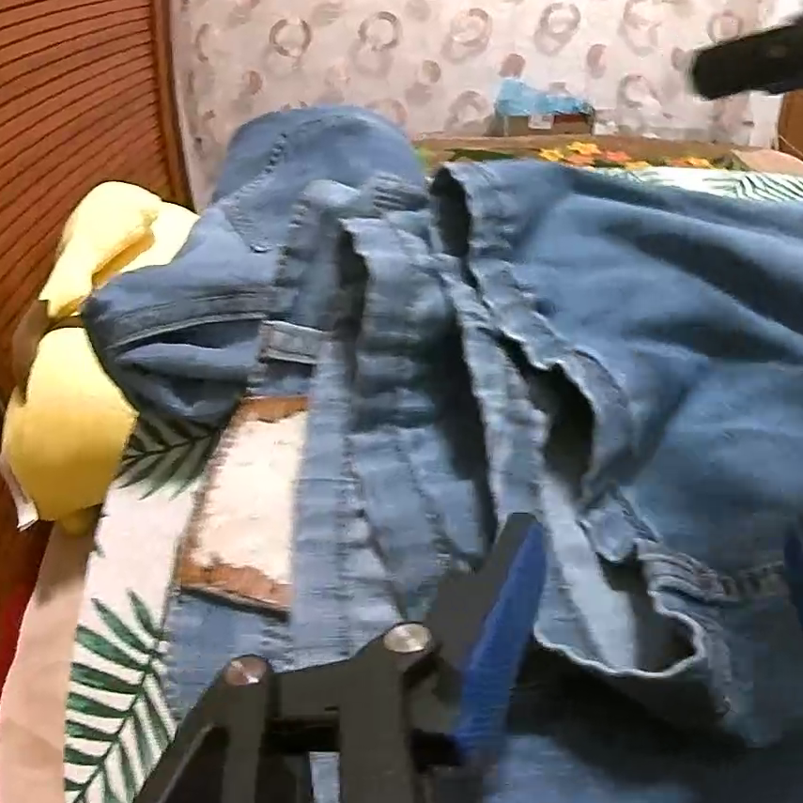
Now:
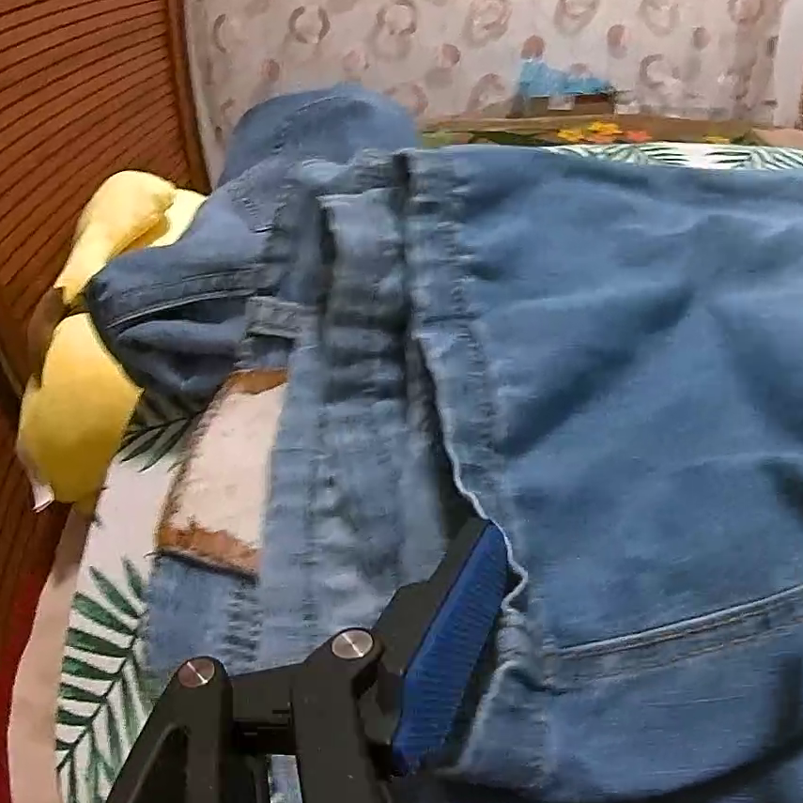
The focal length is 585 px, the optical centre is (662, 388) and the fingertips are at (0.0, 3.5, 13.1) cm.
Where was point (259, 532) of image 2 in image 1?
[287, 566]
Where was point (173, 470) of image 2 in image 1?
[183, 501]
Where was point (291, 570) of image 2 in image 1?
[323, 605]
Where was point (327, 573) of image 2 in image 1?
[361, 606]
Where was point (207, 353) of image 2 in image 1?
[212, 378]
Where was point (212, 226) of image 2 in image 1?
[210, 245]
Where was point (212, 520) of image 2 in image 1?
[236, 555]
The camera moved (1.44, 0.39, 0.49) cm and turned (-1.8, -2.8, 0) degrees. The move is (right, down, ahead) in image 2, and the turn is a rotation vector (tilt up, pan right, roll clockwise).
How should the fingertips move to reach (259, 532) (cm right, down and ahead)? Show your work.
Match in image 1: (287, 566)
Lens distortion: too large to triangulate
Depth ≈ 11.5 cm
Right of the camera ≈ -9.9 cm
Down from the camera ≈ 3.5 cm
Offset = (right, down, depth) - fingertips = (-9.9, 3.5, 11.5) - (0.0, 3.5, 13.1) = (-9.9, 0.0, -1.6) cm
Between the fingers? no
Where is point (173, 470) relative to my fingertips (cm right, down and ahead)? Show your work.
Match in image 1: (183, 501)
Lens distortion: too large to triangulate
Depth ≈ 15.9 cm
Right of the camera ≈ -18.2 cm
Down from the camera ≈ 3.1 cm
Offset = (right, down, depth) - fingertips = (-18.2, 3.1, 15.9) - (0.0, 3.5, 13.1) = (-18.2, -0.4, 2.8) cm
Between the fingers? no
